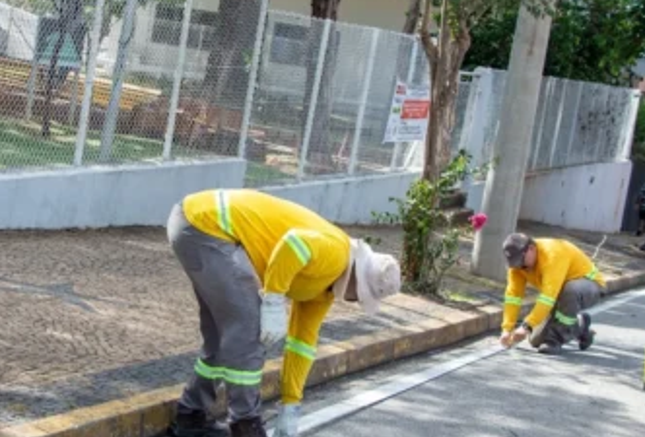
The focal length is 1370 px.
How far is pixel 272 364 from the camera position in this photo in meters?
8.41

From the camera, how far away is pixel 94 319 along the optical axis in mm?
8678

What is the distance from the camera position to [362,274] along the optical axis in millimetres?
6499

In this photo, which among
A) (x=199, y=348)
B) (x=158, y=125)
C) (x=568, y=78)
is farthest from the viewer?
(x=568, y=78)

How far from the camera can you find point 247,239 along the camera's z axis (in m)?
6.45

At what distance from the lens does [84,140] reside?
12.3 m

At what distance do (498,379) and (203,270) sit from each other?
13.2ft

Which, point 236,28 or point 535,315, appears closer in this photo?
point 535,315

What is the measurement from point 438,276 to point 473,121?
9046mm

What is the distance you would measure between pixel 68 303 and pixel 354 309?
2.89 m

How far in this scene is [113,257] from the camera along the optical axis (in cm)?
1121

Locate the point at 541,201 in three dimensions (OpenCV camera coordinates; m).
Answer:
(4.13, -0.33, 25.87)

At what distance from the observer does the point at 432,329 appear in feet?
36.0

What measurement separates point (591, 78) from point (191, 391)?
2383 centimetres

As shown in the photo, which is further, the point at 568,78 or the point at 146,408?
the point at 568,78

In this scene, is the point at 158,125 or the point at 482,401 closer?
the point at 482,401

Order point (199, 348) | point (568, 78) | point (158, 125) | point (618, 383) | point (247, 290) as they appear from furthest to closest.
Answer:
point (568, 78) > point (158, 125) > point (618, 383) > point (199, 348) > point (247, 290)

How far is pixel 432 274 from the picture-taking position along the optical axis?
12.8m

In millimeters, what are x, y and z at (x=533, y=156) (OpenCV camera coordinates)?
(3704, -1093, 24050)

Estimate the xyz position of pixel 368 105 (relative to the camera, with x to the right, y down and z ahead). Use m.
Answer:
(0.60, -1.47, 17.80)

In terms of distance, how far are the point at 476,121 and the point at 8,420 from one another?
53.5 feet

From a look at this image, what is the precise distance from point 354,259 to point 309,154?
33.8ft

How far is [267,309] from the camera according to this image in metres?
6.32
